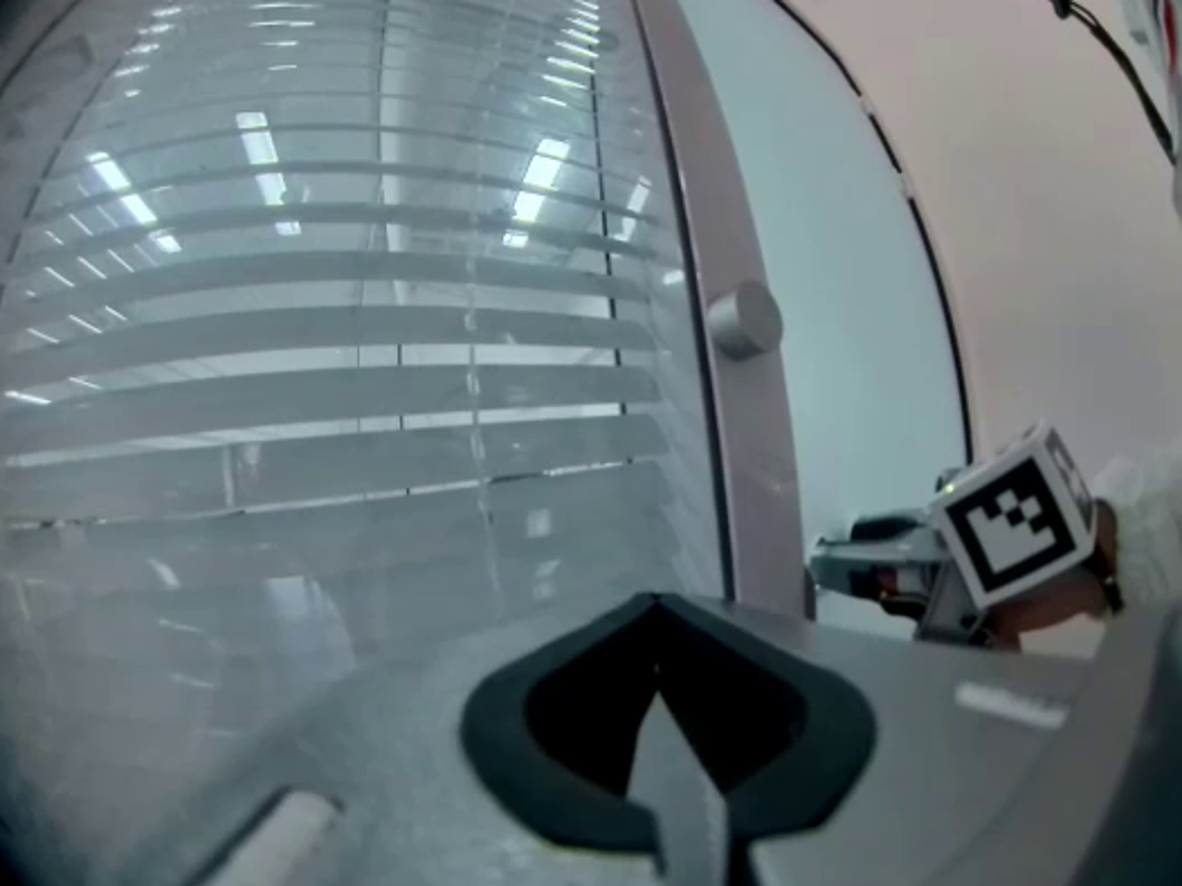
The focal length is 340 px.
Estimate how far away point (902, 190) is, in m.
0.639
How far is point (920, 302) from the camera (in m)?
0.494
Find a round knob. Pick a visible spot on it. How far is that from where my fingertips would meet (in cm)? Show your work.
Where the fingertips would meet: pixel (663, 578), depth ≈ 11.0 cm
Round knob: pixel (744, 320), depth ≈ 11.4 cm
Ahead = object depth − fingertip depth = 11.4 − 11.0 = 0.4 cm
Right of the fingertips ≈ 2.9 cm
Down from the fingertips ≈ -9.0 cm
Straight-line distance = √(ahead² + right² + down²) = √(0.4² + 2.9² + (-9.0)²) = 9.5 cm
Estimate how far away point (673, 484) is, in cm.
12.7
